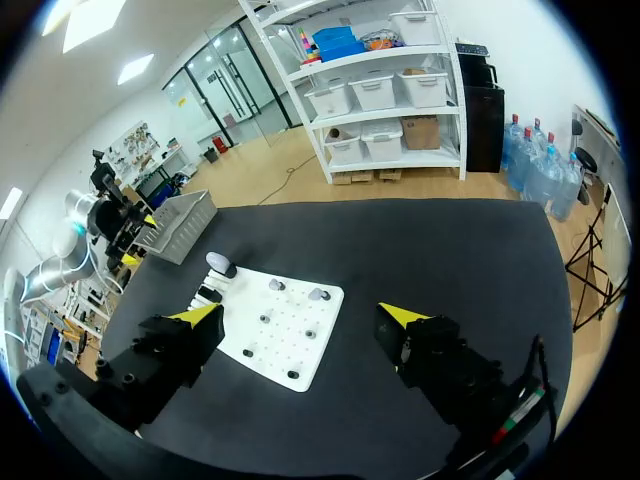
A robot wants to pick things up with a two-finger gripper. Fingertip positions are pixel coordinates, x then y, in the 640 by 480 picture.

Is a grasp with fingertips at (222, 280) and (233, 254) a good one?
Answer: Yes

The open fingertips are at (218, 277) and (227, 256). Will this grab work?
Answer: Yes

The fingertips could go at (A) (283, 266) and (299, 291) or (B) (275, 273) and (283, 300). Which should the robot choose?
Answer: B

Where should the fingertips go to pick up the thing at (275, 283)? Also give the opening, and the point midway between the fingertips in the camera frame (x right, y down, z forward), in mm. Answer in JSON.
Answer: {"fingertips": [[269, 276], [284, 300]], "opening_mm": 61, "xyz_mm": [-48, 88, 330]}

